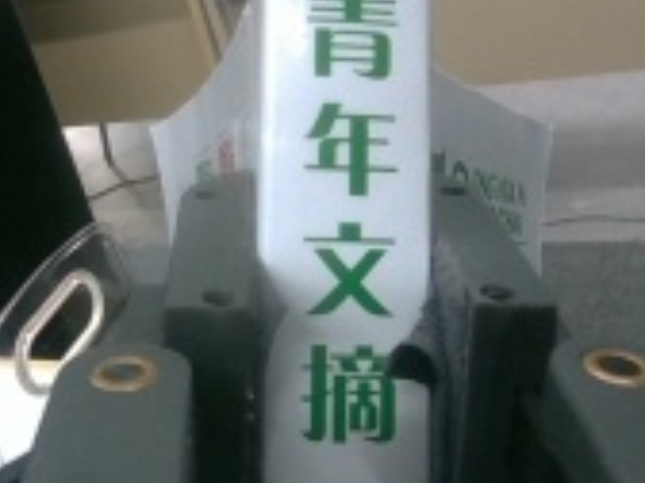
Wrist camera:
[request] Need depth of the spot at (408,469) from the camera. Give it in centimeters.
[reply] 9.0 centimeters
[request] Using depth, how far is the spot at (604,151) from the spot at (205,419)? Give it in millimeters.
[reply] 1991 millimeters
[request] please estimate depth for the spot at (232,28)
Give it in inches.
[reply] 65.1 inches
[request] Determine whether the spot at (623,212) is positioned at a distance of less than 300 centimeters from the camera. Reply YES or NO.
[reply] YES
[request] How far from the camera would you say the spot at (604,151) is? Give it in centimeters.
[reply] 194.9 centimeters
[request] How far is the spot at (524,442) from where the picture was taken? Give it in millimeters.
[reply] 82 millimeters
